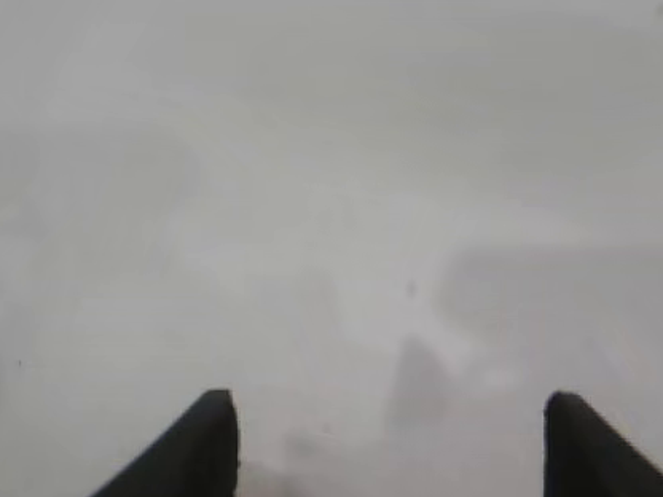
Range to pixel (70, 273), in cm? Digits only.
29
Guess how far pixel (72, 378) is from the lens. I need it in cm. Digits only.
28
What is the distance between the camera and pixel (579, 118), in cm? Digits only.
25
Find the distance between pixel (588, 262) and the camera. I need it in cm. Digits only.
24
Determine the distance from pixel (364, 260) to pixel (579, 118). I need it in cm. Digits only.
8
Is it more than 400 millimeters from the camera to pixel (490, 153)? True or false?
False.
